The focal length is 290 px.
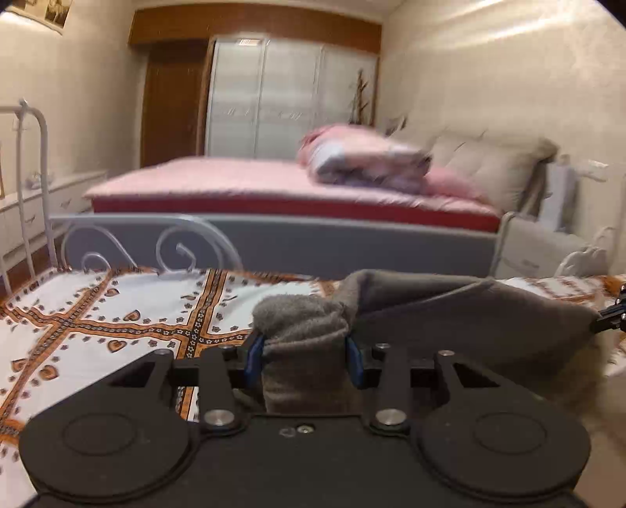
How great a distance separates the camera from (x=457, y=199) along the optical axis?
132.3 centimetres

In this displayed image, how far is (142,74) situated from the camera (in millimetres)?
3048

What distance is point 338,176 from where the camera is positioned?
1.225 m

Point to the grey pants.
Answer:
[449,312]

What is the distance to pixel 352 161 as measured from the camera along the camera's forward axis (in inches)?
47.23

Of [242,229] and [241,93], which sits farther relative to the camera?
[241,93]

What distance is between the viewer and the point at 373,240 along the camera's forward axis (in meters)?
1.088

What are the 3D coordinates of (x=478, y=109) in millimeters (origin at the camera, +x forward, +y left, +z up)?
(1670, -1284, 1165)

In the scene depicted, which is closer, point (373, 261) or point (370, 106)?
point (373, 261)

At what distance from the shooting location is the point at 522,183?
3.934 ft

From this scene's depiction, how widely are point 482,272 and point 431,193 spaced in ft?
1.561

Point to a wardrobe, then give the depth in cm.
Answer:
(289, 102), 330.5 cm

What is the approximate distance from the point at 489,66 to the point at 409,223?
159.7 centimetres

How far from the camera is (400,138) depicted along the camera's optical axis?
8.045 ft

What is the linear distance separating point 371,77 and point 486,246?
3183mm

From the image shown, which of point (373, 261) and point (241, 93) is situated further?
point (241, 93)

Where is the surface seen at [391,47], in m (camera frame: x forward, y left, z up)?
(2.838, -1.076, 2.773)

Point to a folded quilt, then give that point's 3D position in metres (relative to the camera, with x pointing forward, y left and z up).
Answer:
(363,160), at (1.201, -0.249, 0.457)

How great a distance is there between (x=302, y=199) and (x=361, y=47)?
3.474 m

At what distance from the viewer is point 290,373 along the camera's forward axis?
126mm
